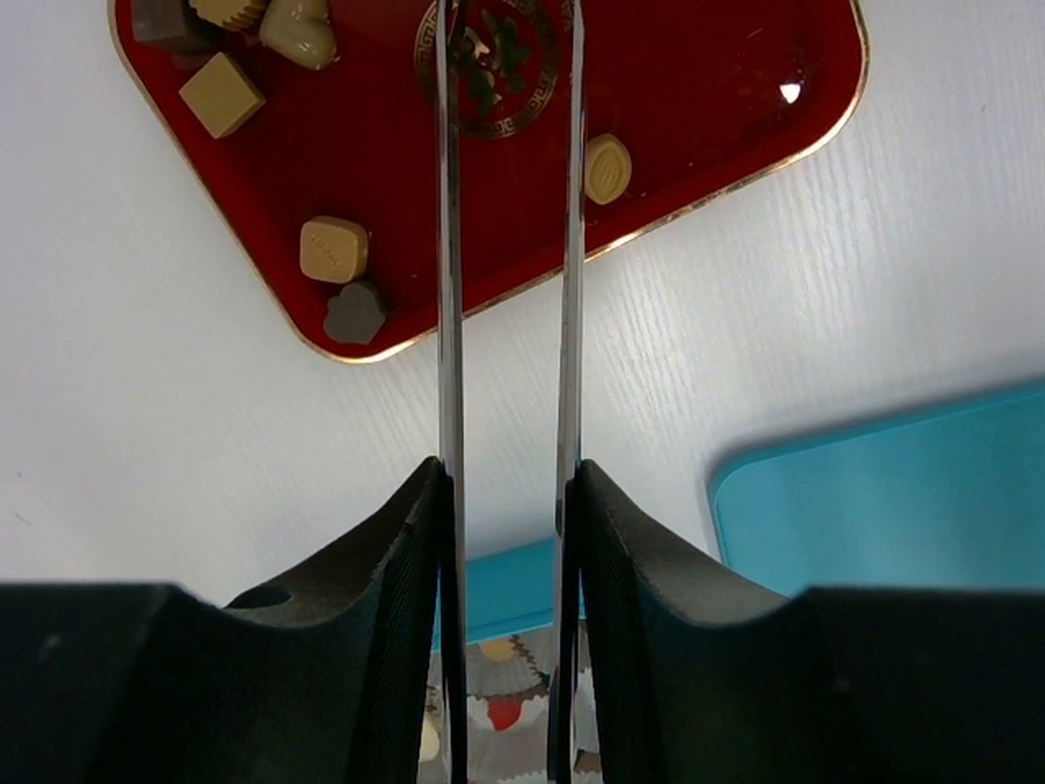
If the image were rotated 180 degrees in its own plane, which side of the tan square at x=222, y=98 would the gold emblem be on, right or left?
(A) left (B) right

A

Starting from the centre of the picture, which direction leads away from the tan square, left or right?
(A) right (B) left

A

